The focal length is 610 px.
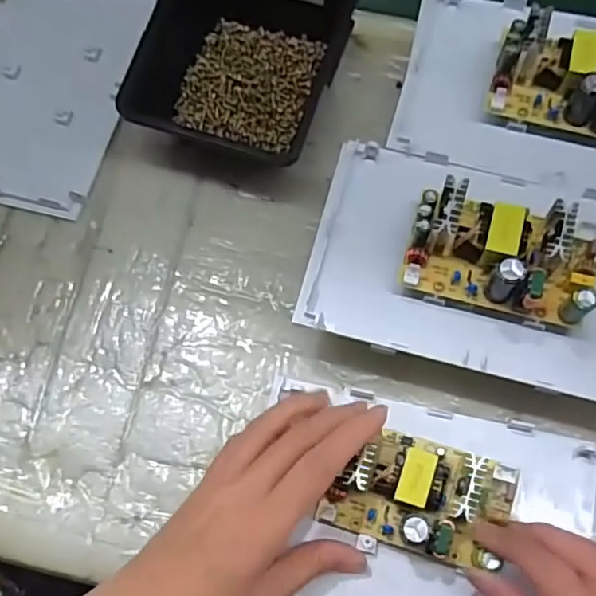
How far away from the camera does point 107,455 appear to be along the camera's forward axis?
354 mm

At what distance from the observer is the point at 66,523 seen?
337mm

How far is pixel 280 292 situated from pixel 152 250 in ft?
0.294

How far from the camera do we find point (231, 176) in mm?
430

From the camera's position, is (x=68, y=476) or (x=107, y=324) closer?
(x=68, y=476)

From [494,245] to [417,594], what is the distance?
19.0cm

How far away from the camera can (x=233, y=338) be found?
383mm

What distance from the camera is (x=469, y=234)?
13.04 inches

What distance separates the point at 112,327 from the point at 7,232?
0.104m

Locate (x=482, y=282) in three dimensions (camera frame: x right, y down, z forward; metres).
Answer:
(0.100, -0.006, 0.330)

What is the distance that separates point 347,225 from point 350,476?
142 mm

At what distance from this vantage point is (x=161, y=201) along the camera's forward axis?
42.5 centimetres

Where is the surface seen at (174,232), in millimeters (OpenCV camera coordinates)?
(-81, -40, 416)

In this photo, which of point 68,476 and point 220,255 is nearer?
point 68,476

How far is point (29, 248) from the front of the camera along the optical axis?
0.417 m

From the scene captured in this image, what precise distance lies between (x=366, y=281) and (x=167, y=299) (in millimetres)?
133

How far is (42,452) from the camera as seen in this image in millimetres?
358

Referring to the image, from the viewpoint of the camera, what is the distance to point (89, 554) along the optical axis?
1.078 ft

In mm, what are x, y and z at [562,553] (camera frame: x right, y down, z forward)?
(128, 124, 276)

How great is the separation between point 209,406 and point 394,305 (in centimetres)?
12.6
